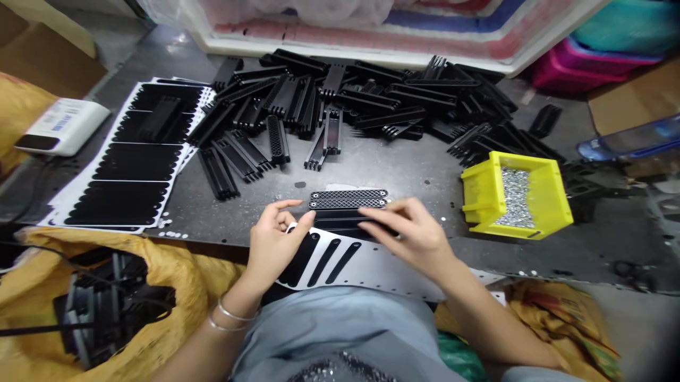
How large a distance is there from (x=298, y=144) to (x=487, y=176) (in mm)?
357

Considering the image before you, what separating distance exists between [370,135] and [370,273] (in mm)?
375

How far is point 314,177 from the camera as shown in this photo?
33.2cm

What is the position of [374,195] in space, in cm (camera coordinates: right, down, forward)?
(7.0, 0.8, 29.2)

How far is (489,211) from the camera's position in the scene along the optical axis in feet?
0.895

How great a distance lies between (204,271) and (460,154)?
635 millimetres

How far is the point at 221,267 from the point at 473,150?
0.655m

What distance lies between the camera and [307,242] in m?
0.253

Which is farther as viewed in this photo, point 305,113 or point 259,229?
point 305,113

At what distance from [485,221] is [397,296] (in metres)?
0.244

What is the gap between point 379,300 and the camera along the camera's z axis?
0.303 meters

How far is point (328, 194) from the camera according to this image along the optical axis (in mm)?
286

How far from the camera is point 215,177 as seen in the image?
0.312 m

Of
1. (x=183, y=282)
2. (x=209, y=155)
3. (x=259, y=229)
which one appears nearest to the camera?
(x=259, y=229)

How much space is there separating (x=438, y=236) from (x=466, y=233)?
0.647ft

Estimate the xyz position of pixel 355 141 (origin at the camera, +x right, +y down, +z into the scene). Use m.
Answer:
(0.048, -0.145, 0.366)

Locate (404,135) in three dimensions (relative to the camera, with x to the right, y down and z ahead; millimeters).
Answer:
(155, -164, 370)

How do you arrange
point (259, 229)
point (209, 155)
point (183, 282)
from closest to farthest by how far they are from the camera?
1. point (259, 229)
2. point (183, 282)
3. point (209, 155)

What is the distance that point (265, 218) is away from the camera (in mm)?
227

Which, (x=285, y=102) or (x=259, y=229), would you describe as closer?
(x=259, y=229)

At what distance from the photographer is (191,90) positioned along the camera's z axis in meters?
0.368

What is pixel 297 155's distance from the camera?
0.346 metres

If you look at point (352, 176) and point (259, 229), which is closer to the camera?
point (259, 229)
